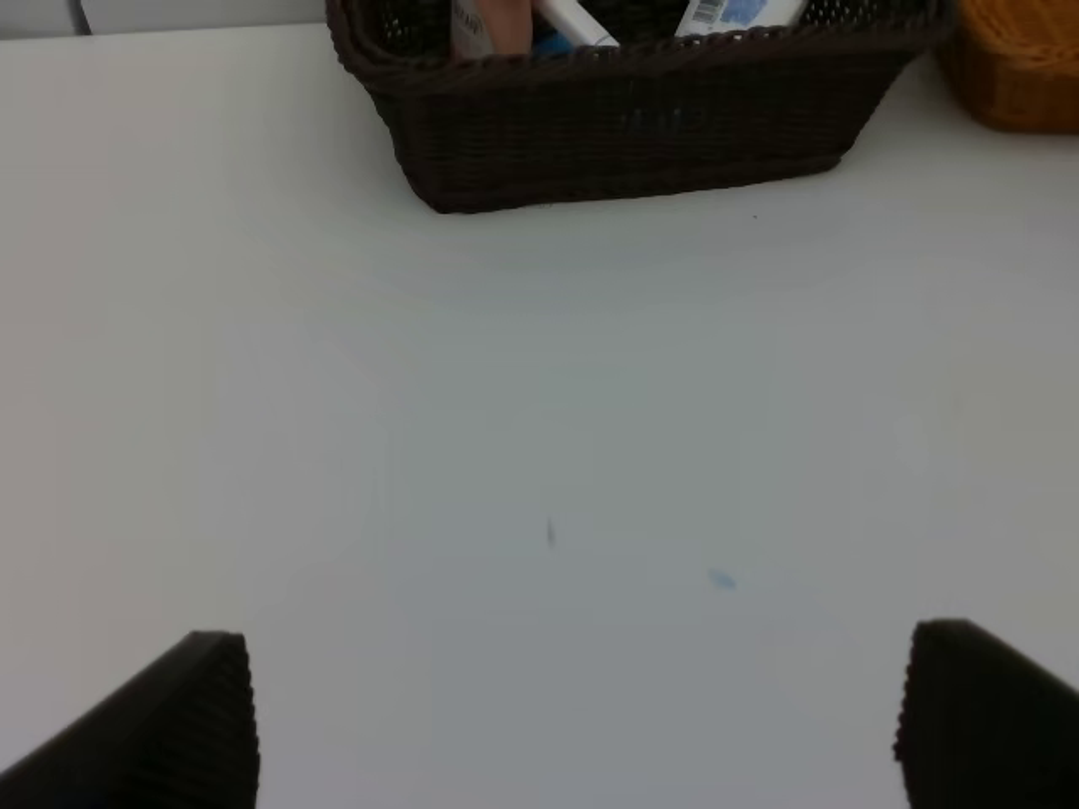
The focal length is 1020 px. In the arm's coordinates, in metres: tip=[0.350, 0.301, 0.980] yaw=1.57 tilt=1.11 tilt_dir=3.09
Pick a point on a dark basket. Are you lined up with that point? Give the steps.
Dark basket: pixel (641, 127)
Going straight down, the gripper lands: below the image
Gap right in the image ~ 0.058 m
Gap up in the image ~ 0.344 m
Image right, in the arm's axes = (cos(yaw), sin(yaw)) = (cos(1.57), sin(1.57)) = (0.001, 1.000)
Image up, in the arm's axes = (-sin(yaw), cos(yaw)) = (-1.000, 0.001)
Move = gap right * image right + gap up * image up = 0.058 * (0.001, 1.000) + 0.344 * (-1.000, 0.001) = (-0.344, 0.058) m
Goal = tip + move = (0.350, 0.301) + (-0.344, 0.058) = (0.006, 0.359) m
Length of the move = sqrt((-0.344)**2 + 0.058**2) = 0.349 m
Lined up (within 0.02 m)? 0.349 >= 0.02, so no
